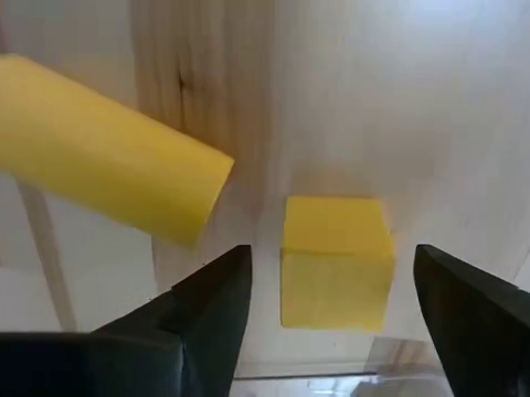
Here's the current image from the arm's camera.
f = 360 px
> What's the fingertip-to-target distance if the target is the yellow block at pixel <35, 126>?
Around 0.084 m.
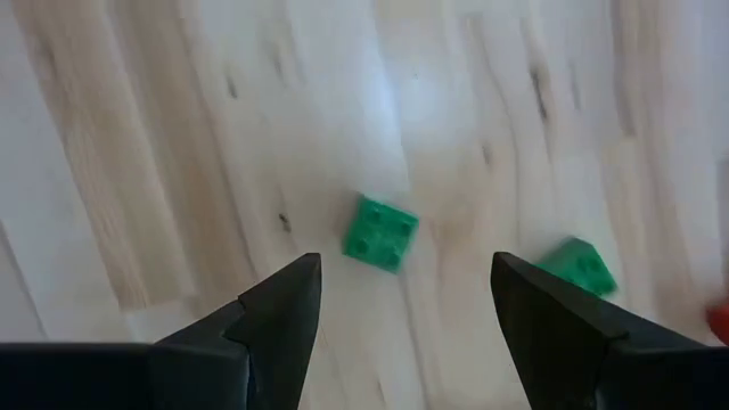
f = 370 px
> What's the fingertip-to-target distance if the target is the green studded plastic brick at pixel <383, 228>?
Around 0.080 m.
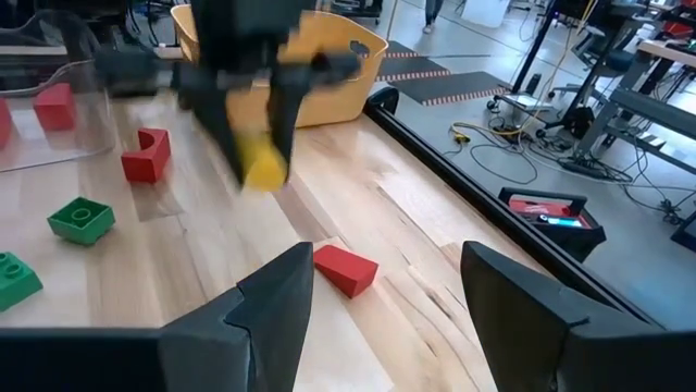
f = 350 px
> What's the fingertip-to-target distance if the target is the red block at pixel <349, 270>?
Around 0.202 m.
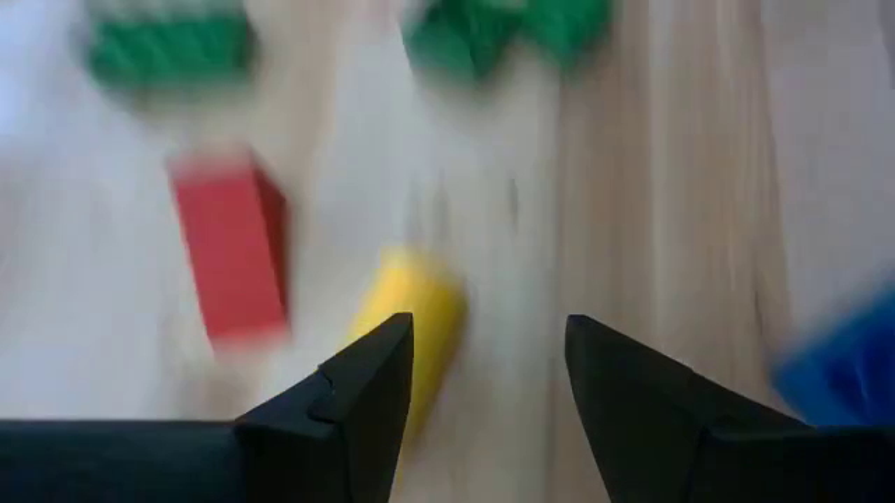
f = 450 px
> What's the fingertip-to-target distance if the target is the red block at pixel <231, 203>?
Around 0.104 m.
